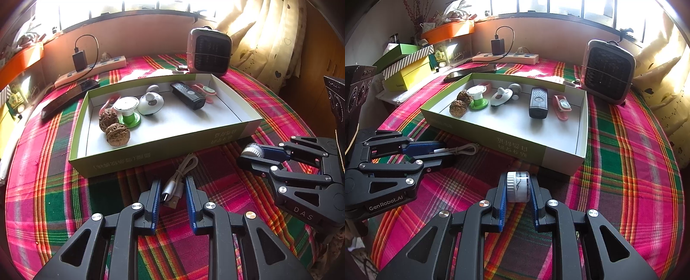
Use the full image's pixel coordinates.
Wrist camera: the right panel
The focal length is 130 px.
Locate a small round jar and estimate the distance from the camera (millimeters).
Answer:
[518,186], 98 millimeters

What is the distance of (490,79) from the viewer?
0.247 meters

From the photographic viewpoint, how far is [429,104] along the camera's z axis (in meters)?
0.182

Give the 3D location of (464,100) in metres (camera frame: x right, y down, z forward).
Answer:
(-0.088, -0.074, 0.205)

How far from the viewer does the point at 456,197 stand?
12.1cm

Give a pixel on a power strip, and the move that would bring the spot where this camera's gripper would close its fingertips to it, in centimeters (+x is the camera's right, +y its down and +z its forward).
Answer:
(505, 58), offset (-4.1, -33.9, 26.7)

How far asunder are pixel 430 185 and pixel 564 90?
244 millimetres

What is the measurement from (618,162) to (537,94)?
0.158m

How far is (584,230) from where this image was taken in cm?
6.0

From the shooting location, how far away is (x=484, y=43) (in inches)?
20.22

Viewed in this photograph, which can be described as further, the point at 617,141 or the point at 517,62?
the point at 517,62

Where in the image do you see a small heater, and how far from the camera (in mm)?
[607, 70], 188 mm

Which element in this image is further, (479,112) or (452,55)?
(452,55)

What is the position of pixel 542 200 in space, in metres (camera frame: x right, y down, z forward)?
(0.017, 0.036, 0.080)

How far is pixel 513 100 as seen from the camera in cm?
22.5

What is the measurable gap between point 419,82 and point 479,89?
0.400 meters

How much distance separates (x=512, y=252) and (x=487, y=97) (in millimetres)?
243

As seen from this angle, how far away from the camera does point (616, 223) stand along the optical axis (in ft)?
0.304

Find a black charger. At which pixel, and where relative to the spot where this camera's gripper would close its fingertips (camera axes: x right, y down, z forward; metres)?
(497, 46), offset (-0.070, -0.396, 0.256)

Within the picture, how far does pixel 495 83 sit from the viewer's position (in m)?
0.249

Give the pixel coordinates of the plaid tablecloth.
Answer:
(632, 172)

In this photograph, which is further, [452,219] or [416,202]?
[416,202]
